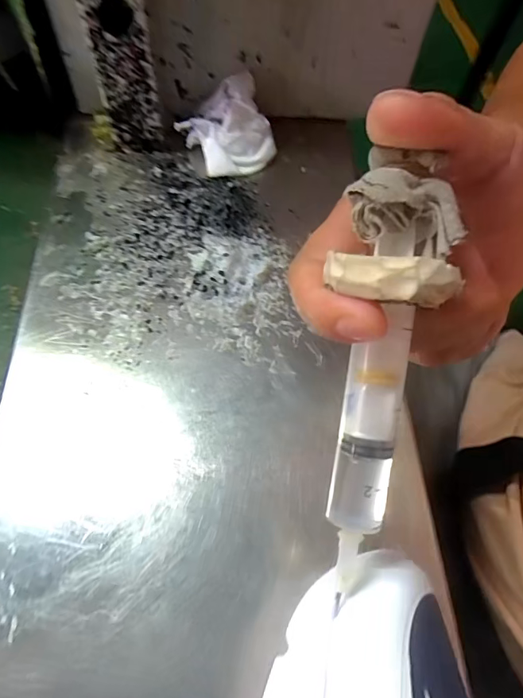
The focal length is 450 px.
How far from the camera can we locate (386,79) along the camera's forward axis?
36.6 cm

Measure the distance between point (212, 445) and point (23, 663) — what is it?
12.7 cm

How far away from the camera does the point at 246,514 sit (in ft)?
0.778

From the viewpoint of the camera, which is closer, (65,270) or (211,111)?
(65,270)

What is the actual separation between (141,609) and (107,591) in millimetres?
18

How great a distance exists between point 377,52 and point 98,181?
0.232 m

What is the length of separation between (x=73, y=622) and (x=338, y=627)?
0.139 m

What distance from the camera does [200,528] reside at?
0.232 m

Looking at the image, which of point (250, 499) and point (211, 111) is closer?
point (250, 499)

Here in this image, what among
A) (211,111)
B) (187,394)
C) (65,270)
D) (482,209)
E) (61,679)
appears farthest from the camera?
(211,111)

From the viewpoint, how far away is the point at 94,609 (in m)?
0.211

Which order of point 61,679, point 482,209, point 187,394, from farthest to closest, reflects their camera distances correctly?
point 187,394, point 61,679, point 482,209

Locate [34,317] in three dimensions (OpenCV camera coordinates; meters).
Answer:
(-0.142, -0.020, 0.283)

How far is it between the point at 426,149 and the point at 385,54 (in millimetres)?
290

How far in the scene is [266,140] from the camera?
354mm

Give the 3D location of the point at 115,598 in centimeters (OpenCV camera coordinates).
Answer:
(-6.9, 11.8, 21.4)

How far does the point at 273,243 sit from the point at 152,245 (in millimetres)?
85

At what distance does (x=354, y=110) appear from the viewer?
1.263 ft

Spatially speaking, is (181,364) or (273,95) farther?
(273,95)

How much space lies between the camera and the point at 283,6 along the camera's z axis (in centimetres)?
31.3

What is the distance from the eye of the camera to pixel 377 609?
0.136m

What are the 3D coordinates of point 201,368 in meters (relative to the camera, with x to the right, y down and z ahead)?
(-0.036, 0.012, 0.274)

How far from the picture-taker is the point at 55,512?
0.231 m
